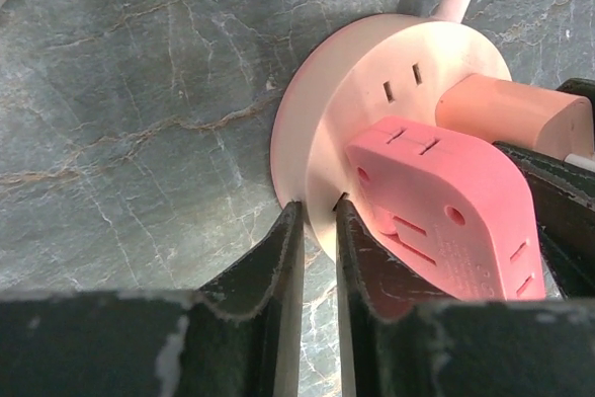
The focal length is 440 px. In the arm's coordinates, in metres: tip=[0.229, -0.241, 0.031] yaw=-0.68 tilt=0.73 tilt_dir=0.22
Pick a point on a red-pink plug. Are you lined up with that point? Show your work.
Red-pink plug: at (450, 208)
Spot straight below the gripper: (285, 185)
Offset right in the picture ≈ 0.013 m
Offset up in the picture ≈ 0.018 m (measured in the arm's xy plane; from this camera angle, the point appears below the landing spot)
Picture right, in the arm's axes = (cos(yaw), sin(yaw)) = (cos(-0.68), sin(-0.68)) = (0.778, -0.629)
Picture up, in the arm's axes = (-sin(yaw), cos(yaw)) = (0.629, 0.778)
Move = offset right · picture right + offset up · picture up = 0.013 · (0.778, -0.629) + 0.018 · (0.629, 0.778) = (0.021, 0.006) m
Goal = tip + move = (0.229, -0.241) + (0.021, 0.006) = (0.250, -0.235) m
Length of the move = √(0.021² + 0.006²) = 0.022 m
Lined up (within 0.02 m)? 0.022 ≥ 0.02, so no
